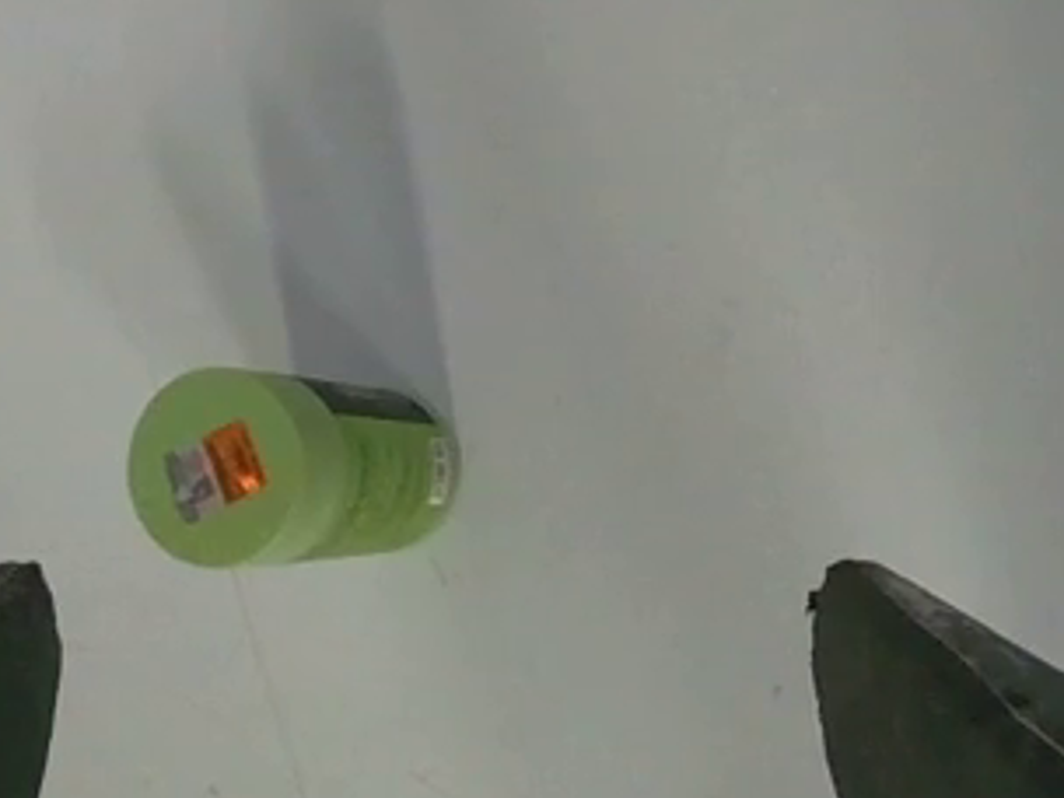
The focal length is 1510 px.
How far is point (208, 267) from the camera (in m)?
0.491
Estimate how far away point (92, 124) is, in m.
0.510
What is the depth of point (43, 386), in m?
0.513
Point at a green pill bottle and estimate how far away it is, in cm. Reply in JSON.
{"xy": [288, 470], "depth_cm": 35.7}
